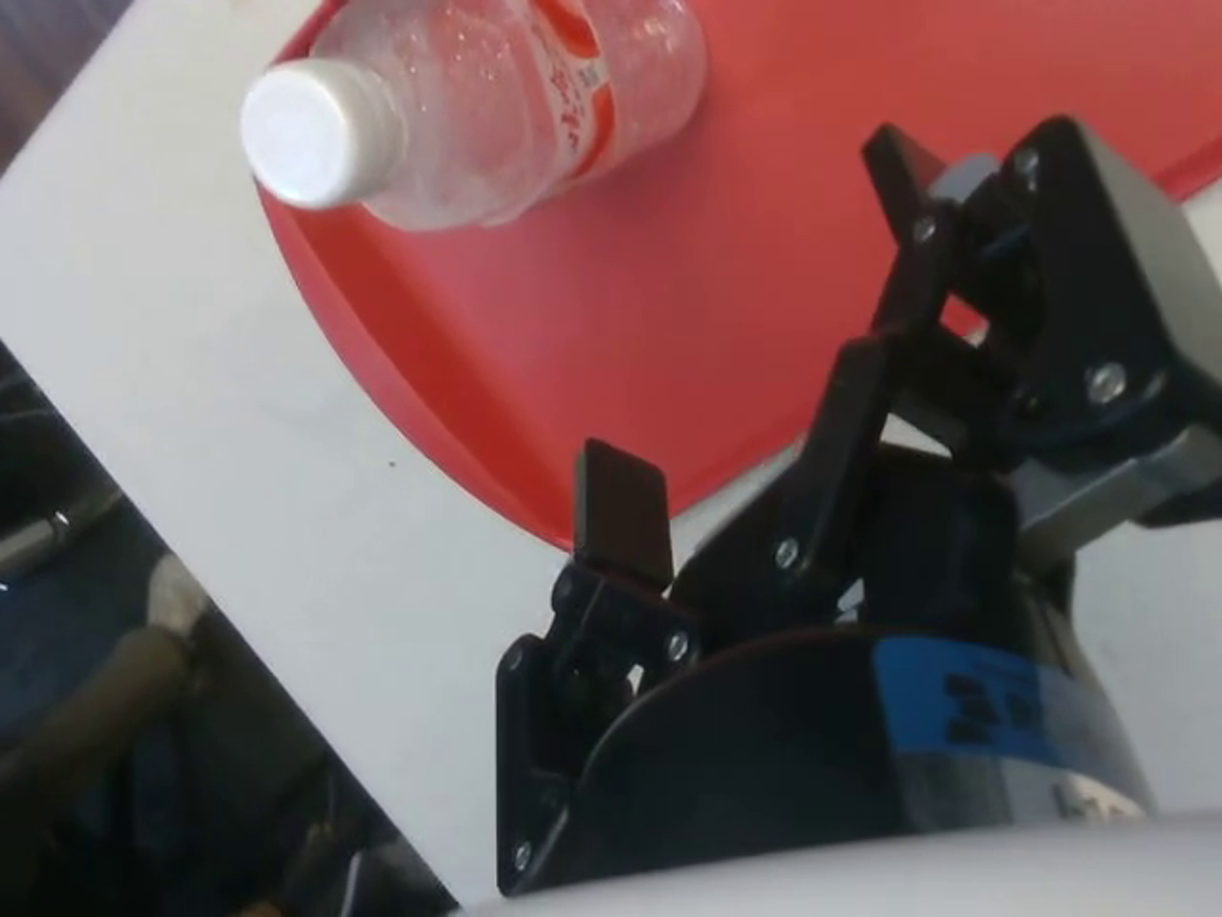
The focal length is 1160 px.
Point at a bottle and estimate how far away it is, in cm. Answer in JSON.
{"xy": [440, 113], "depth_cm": 28.5}
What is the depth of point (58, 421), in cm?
142.7
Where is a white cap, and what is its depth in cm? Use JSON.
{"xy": [325, 132], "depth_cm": 25.9}
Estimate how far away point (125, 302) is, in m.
0.606
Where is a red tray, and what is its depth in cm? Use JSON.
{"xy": [663, 314], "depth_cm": 49.5}
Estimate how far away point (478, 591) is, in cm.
59.5
